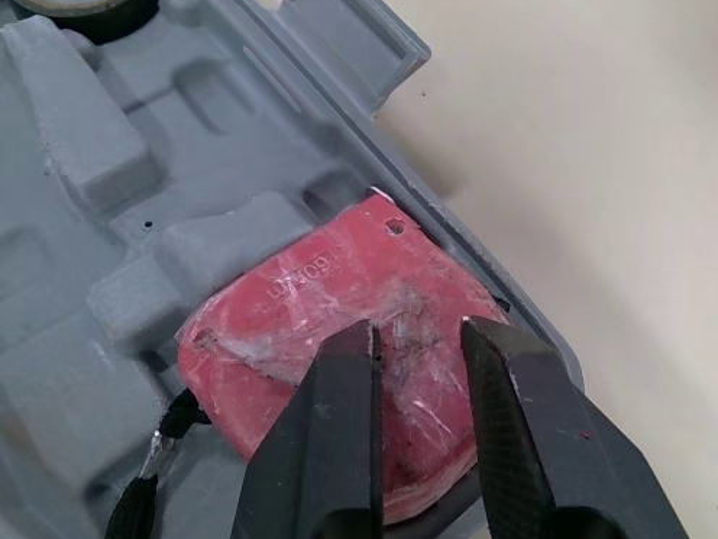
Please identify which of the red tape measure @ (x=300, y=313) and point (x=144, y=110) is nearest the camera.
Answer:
The red tape measure @ (x=300, y=313)
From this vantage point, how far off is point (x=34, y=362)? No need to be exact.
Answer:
12 centimeters
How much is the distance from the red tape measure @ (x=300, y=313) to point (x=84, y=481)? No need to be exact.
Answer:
5 centimeters
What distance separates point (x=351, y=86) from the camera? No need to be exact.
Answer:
14 centimeters
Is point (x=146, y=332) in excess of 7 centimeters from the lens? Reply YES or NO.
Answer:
YES
